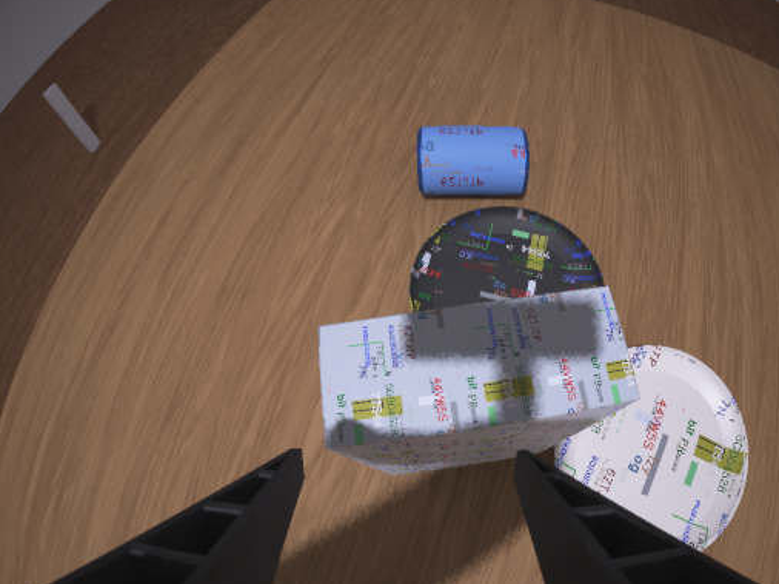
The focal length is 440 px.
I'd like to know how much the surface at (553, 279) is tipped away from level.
0 degrees.

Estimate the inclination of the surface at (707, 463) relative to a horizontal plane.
0 degrees.

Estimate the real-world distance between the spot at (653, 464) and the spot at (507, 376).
26.7 centimetres.

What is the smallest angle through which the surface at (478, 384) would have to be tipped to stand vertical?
90 degrees.

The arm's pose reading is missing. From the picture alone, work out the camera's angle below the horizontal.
62 degrees.

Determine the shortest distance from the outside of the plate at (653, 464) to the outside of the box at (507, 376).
1.1 centimetres.

